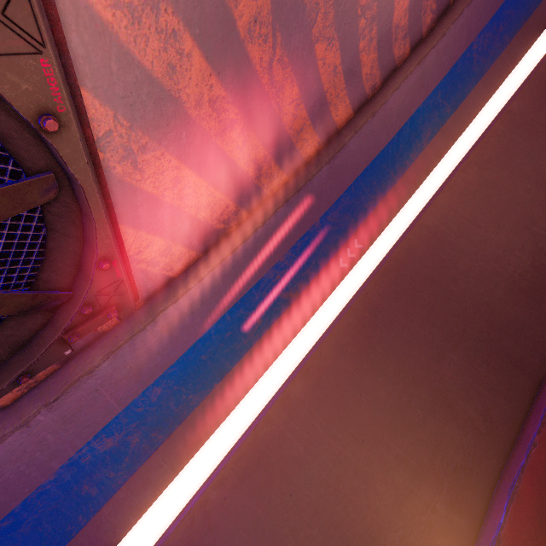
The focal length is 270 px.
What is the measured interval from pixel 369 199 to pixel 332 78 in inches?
182

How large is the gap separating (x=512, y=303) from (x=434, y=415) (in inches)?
203

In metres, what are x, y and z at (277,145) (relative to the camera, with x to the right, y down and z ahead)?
(0.13, -3.55, 7.59)

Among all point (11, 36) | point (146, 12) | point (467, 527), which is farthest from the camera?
point (467, 527)

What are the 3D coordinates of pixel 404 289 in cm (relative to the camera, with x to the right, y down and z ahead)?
(505, 64, 1045)

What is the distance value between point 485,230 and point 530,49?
9.27 meters

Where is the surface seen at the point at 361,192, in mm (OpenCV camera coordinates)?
(3472, -3170, 10734)

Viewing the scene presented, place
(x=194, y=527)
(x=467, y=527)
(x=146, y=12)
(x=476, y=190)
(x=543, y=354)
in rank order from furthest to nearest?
(x=476, y=190) → (x=543, y=354) → (x=467, y=527) → (x=194, y=527) → (x=146, y=12)

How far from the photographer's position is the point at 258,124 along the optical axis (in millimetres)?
6605

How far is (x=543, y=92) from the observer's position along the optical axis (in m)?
12.0

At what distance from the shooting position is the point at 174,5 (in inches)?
150

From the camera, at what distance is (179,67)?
4.41 m

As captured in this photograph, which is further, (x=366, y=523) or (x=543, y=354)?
(x=543, y=354)

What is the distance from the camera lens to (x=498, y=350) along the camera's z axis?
949 cm

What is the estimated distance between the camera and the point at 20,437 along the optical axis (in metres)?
5.20

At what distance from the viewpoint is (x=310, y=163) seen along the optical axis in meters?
8.92

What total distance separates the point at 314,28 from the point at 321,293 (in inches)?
290

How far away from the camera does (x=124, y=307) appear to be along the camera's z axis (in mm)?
5133

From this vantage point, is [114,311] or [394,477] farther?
[394,477]

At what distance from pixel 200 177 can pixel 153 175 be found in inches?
47.1

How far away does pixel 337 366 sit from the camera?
930cm

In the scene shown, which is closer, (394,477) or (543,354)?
(394,477)

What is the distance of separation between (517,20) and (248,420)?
19.6m
